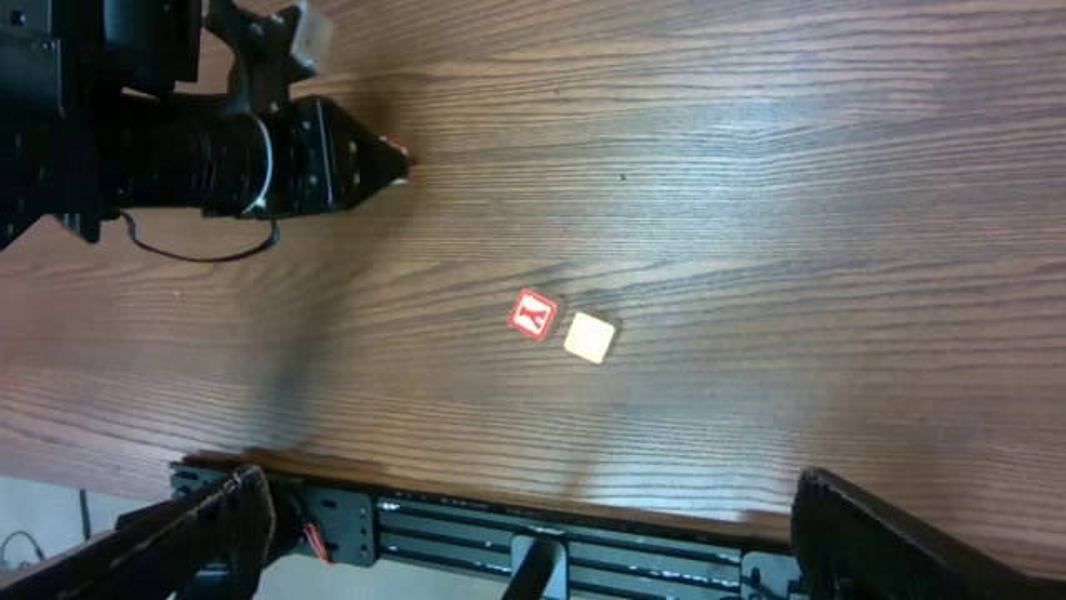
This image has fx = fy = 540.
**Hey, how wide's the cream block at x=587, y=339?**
3.2 centimeters

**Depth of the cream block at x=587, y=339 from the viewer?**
39.2 centimeters

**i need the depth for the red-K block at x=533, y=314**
40.6 centimeters

